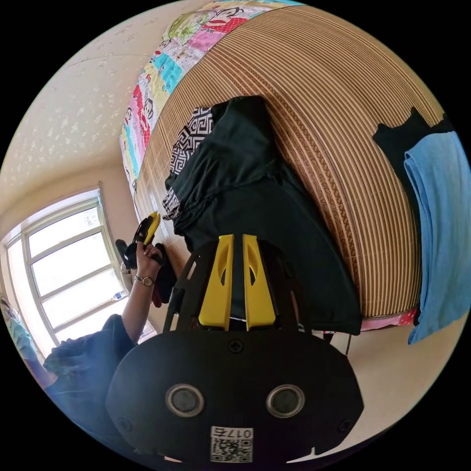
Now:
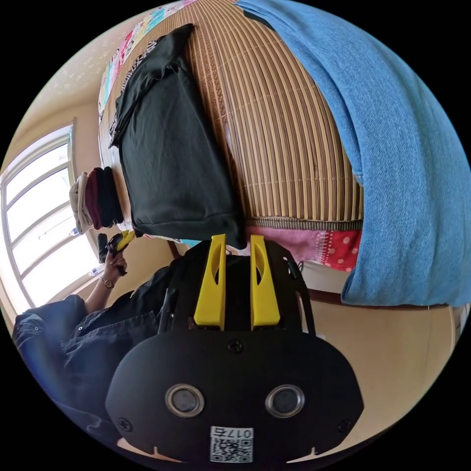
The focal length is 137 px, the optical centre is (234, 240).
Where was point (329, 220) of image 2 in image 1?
[404, 306]
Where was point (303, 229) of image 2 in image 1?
[392, 313]
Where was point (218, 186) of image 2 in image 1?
[347, 301]
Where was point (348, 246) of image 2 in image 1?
[410, 312]
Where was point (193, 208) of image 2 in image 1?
[319, 313]
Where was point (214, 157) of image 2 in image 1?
[348, 285]
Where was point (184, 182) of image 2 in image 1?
[309, 295]
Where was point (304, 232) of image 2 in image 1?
[392, 314]
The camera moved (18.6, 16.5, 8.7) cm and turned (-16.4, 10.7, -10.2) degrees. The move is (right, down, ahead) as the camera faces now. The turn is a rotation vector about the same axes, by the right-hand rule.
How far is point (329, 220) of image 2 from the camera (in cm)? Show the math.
In image 1: (404, 306)
Lens distortion: too large to triangulate
Depth by eye: about 12.7 cm
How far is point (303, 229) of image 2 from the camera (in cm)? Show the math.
In image 1: (392, 313)
Lens distortion: too large to triangulate
Depth by eye: about 14.8 cm
